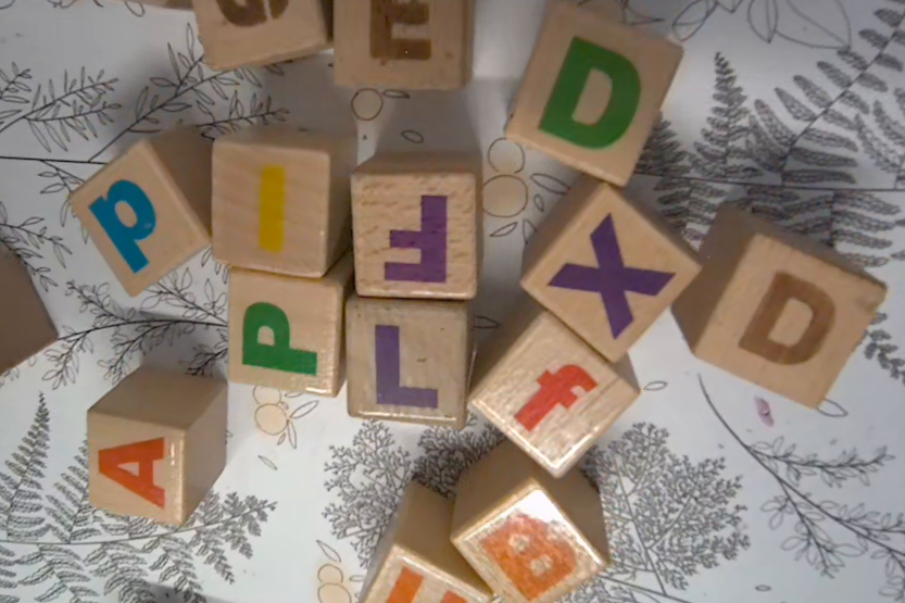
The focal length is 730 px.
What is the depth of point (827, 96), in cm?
17.4
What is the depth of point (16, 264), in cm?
22.5
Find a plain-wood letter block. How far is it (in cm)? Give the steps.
Position in the image: (777, 308)
Edge pixels: (743, 377), (808, 239)
Apparent size = √((808 - 743)² + (377 - 239)²) = 153 px
True size ≈ 3.1 cm
Distance = focal length · true size / apparent size = 730 · 3.1 / 153 = 14.8 cm
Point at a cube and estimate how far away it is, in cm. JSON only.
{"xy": [154, 425], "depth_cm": 19.7}
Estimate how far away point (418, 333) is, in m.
0.17
